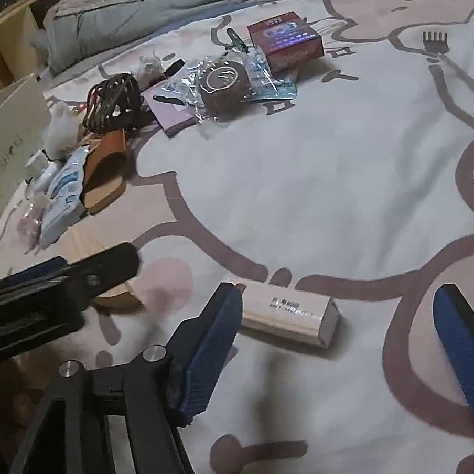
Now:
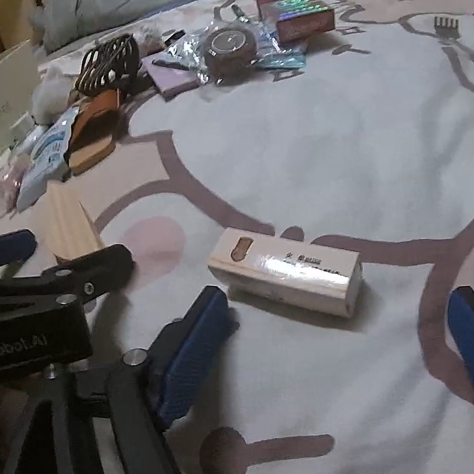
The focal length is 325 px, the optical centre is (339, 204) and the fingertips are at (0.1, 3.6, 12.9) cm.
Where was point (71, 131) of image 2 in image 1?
[84, 172]
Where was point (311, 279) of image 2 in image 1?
[294, 315]
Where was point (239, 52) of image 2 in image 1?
[232, 89]
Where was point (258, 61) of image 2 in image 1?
[251, 94]
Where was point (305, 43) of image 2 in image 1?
[296, 72]
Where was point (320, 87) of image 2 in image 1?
[309, 120]
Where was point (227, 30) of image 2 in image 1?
[220, 66]
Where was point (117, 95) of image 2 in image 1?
[123, 136]
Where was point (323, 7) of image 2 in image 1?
[311, 34]
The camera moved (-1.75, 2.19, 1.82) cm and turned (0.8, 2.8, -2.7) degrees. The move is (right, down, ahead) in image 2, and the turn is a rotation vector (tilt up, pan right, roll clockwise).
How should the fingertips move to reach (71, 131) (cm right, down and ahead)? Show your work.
In image 1: (84, 172)
Lens distortion: too large to triangulate
Estimated depth ≈ 19.4 cm
Right of the camera ≈ -22.0 cm
Down from the camera ≈ -6.0 cm
Offset = (right, down, depth) - fingertips = (-22.0, -6.0, 19.4) - (0.1, 3.6, 12.9) = (-22.1, -9.6, 6.5) cm
Between the fingers? no
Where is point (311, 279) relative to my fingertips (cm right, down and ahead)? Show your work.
In image 1: (294, 315)
Lens distortion: too large to triangulate
Estimated depth ≈ 10.4 cm
Right of the camera = (x - centre x) * depth / focal length = (311 - 339) * 10.4 / 325 = -0.9 cm
Down from the camera = (y - centre y) * depth / focal length = (279 - 204) * 10.4 / 325 = 2.4 cm
Offset = (right, down, depth) - fingertips = (-0.9, 2.4, 10.4) - (0.1, 3.6, 12.9) = (-1.0, -1.2, -2.5) cm
Between the fingers? maybe
